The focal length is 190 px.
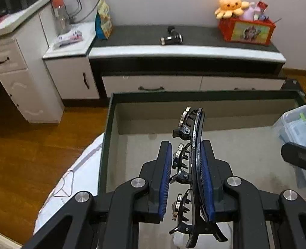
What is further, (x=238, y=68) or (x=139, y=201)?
(x=238, y=68)

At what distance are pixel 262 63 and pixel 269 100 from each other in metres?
0.903

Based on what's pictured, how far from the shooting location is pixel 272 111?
250 mm

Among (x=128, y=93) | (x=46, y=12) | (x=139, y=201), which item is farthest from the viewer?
(x=46, y=12)

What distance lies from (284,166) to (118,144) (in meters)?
0.235

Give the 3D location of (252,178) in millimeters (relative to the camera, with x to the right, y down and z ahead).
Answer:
(124, 75, 209)

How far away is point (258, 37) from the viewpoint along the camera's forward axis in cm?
93.5

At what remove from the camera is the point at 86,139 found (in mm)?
1112

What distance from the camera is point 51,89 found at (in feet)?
3.493

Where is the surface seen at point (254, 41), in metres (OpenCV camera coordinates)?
(0.641, -0.523, 0.965)

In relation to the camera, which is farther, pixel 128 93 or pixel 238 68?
pixel 238 68

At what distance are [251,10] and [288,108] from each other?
3.106ft

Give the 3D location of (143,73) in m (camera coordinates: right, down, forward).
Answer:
(-0.059, -0.286, 1.025)

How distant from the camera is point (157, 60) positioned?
0.960 m

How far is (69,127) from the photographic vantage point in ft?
3.833

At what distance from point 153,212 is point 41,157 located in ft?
4.012

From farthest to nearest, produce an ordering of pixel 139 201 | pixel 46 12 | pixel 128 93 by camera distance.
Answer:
pixel 46 12, pixel 128 93, pixel 139 201

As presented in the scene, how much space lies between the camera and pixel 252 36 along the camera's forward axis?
939 millimetres

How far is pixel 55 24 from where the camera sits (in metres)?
0.970

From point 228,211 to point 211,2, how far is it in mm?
1273

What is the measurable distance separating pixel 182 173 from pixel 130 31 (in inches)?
45.80

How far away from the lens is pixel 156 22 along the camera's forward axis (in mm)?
1123
